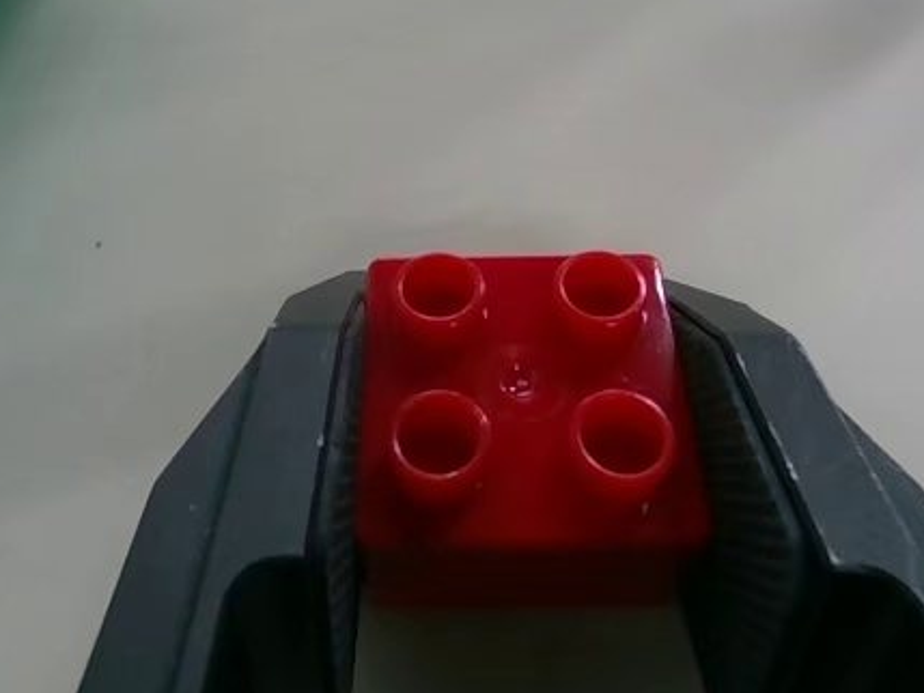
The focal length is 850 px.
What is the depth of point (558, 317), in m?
0.081
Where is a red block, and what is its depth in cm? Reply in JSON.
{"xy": [530, 476], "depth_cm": 7.4}
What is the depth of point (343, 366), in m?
0.073
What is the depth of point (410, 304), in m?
0.084
